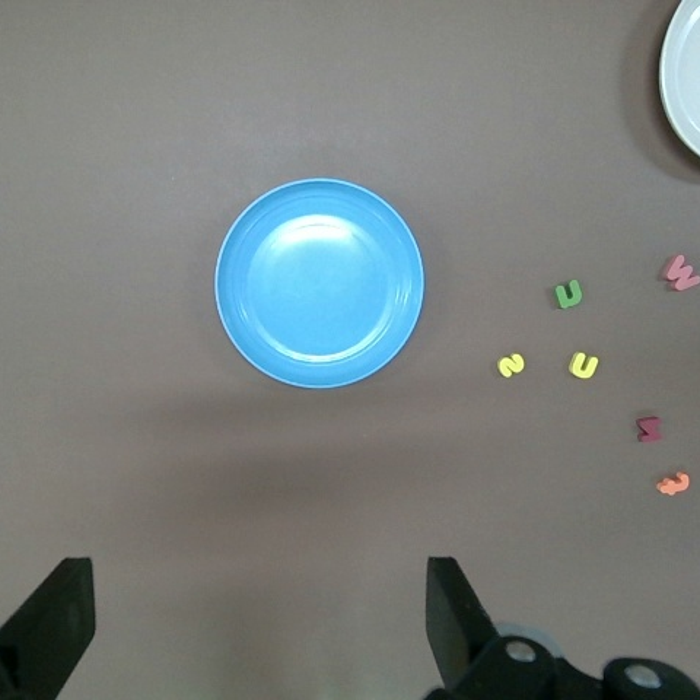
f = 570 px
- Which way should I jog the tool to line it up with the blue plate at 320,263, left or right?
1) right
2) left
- 1) right
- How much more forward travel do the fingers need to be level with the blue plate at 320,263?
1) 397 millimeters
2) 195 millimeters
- 1) 397 millimeters
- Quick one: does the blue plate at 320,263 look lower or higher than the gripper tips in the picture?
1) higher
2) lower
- 1) higher
